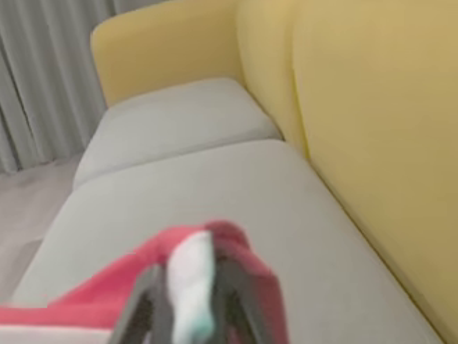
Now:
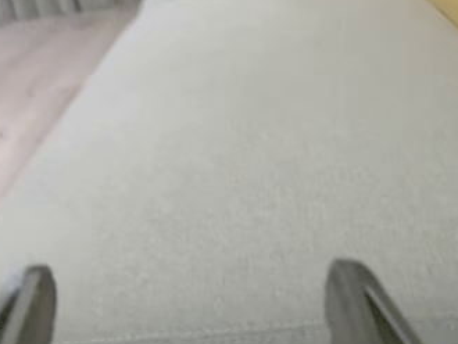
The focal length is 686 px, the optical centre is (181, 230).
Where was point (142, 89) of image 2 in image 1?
[75, 271]
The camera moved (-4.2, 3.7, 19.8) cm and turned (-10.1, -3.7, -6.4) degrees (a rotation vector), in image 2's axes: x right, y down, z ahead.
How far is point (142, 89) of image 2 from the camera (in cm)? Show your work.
Same point in image 1: (75, 271)
Lens distortion: small
With the camera's turn undone = (75, 271) rotated by (10.1, 3.7, 6.4) degrees = (122, 140)
Parallax in y = 140 - 89 = 51 px
Pixels from centre = 140 - 230 = -90 px
Depth = (focal length * move down - pixels from centre * move ahead) / parallax = (686 * 3.7 - (-90) * 19.8) / 51 = (2538.2 - (-1782)) / 51 = 4320.2 / 51 = 84.7 cm
